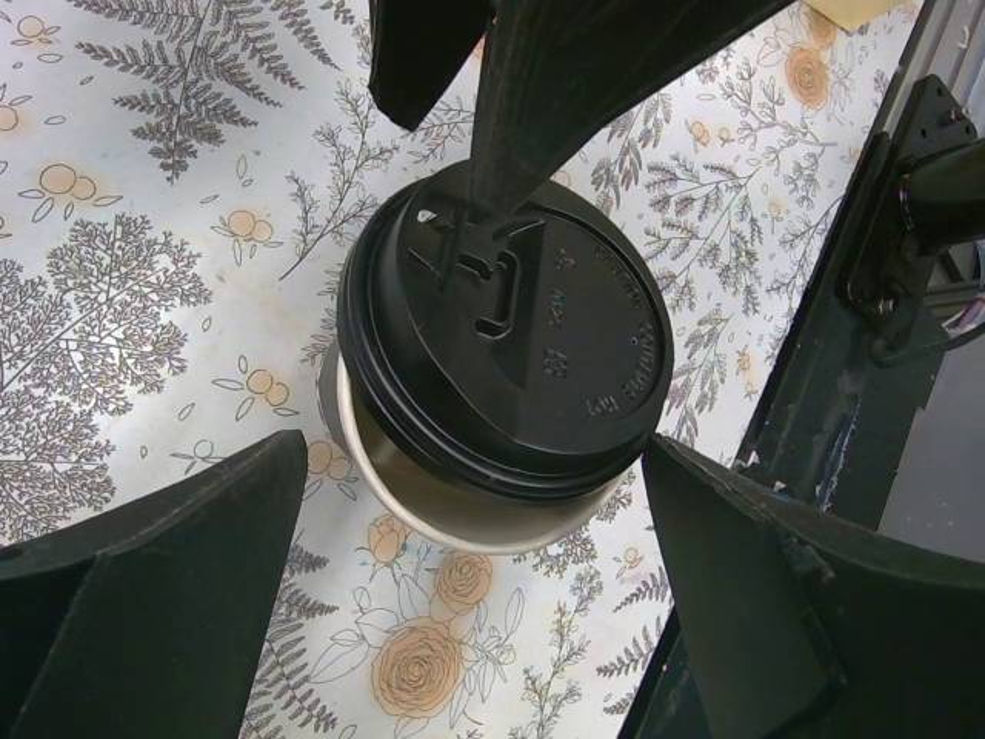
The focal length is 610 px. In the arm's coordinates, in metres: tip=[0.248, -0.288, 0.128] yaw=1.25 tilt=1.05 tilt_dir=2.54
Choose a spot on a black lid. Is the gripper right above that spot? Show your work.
Black lid: at (508, 345)
Going straight down, the gripper lands at: (474, 448)
Gap right in the picture: about 0.000 m
Gap up in the picture: about 0.023 m
Picture right, in the arm's axes = (cos(yaw), sin(yaw)) = (cos(1.25), sin(1.25)) = (0.315, 0.949)
Picture up, in the arm's axes = (-sin(yaw), cos(yaw)) = (-0.949, 0.315)
Move = gap right * picture right + gap up * picture up = 0.000 * (0.315, 0.949) + 0.023 * (-0.949, 0.315) = (-0.022, 0.007) m
Goal = tip + move = (0.248, -0.288) + (-0.022, 0.007) = (0.226, -0.281) m
Distance to move = sqrt((-0.022)^2 + 0.007^2) = 0.023 m
Lined up (within 0.02 m)? 0.023 >= 0.02, so no
